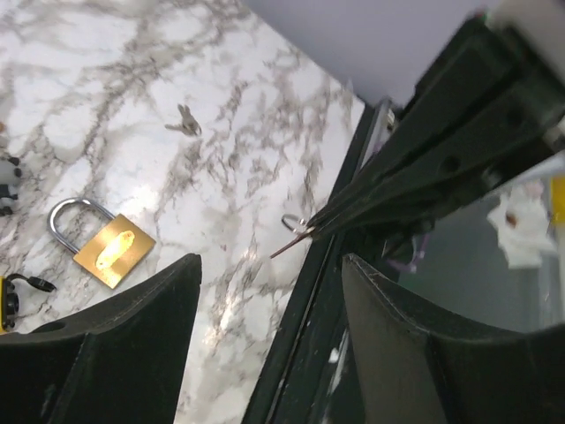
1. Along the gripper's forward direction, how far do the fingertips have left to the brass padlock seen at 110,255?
Around 11.5 centimetres.
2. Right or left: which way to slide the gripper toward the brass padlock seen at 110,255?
Left.
